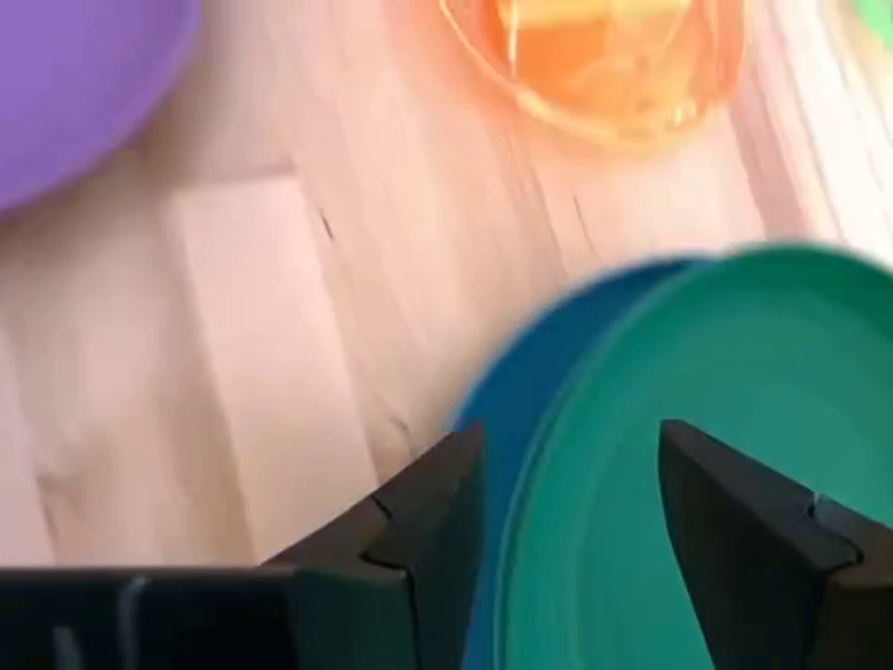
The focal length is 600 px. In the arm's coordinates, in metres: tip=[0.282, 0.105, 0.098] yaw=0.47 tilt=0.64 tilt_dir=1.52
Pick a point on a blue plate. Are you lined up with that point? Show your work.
Blue plate: at (510, 401)
Spot straight below the gripper: (439, 443)
Offset right in the image ≈ 0.022 m
Offset up in the image ≈ 0.016 m
Image right, in the arm's axes = (cos(yaw), sin(yaw)) = (cos(0.47), sin(0.47)) = (0.892, 0.453)
Image up, in the arm's axes = (-sin(yaw), cos(yaw)) = (-0.453, 0.892)
Move = offset right × image right + offset up × image up = 0.022 × (0.892, 0.453) + 0.016 × (-0.453, 0.892) = (0.012, 0.024) m
Target = tip + move = (0.282, 0.105) + (0.012, 0.024) = (0.294, 0.129) m
Distance to move = √(0.012² + 0.024²) = 0.027 m
Lined up (within 0.02 m)? 0.027 ≥ 0.02, so no
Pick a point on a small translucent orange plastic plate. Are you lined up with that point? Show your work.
Small translucent orange plastic plate: at (616, 67)
Spot straight below the gripper: (439, 443)
Offset right in the image ≈ 0.077 m
Offset up in the image ≈ 0.172 m
Image right, in the arm's axes = (cos(yaw), sin(yaw)) = (cos(0.47), sin(0.47)) = (0.892, 0.453)
Image up, in the arm's axes = (-sin(yaw), cos(yaw)) = (-0.453, 0.892)
Move = offset right × image right + offset up × image up = 0.077 × (0.892, 0.453) + 0.172 × (-0.453, 0.892) = (-0.009, 0.188) m
Target = tip + move = (0.282, 0.105) + (-0.009, 0.188) = (0.273, 0.293) m
Distance to move = √((-0.009)² + 0.188²) = 0.188 m
Lined up (within 0.02 m)? 0.188 ≥ 0.02, so no
